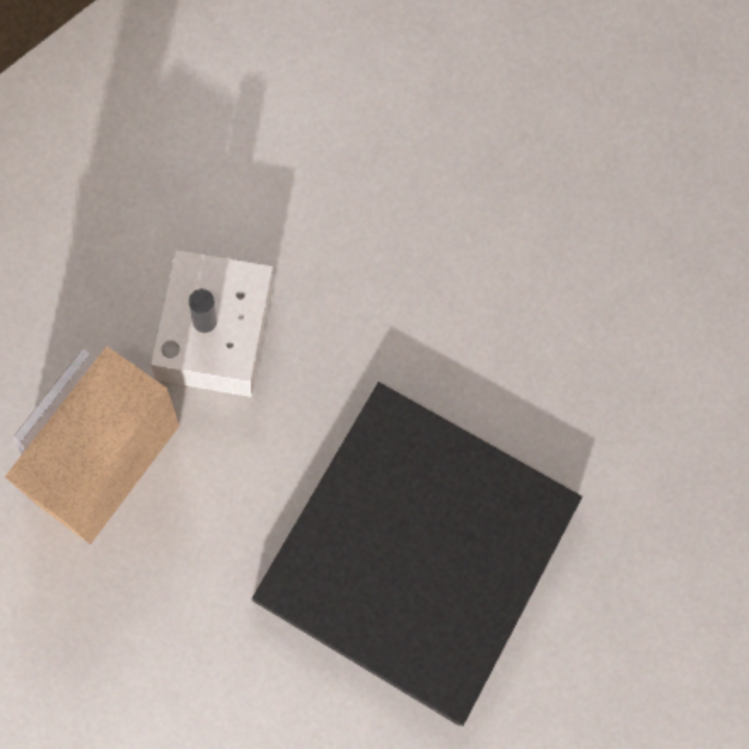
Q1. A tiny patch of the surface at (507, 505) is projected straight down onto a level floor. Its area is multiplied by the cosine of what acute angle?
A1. 0 deg.

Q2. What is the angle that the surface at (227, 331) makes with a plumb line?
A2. 90 deg.

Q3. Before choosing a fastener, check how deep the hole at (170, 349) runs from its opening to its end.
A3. 1.5 centimetres.

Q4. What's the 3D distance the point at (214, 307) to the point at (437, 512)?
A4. 24.5 centimetres.

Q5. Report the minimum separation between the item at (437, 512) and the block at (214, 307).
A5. 8.8 centimetres.

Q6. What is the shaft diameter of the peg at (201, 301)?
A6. 2.1 centimetres.

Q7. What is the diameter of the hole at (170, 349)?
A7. 1.6 centimetres.

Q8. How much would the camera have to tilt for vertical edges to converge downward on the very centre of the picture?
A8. 16 deg.

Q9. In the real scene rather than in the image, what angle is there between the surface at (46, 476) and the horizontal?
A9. 0 deg.

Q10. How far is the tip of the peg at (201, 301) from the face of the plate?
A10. 5.2 centimetres.

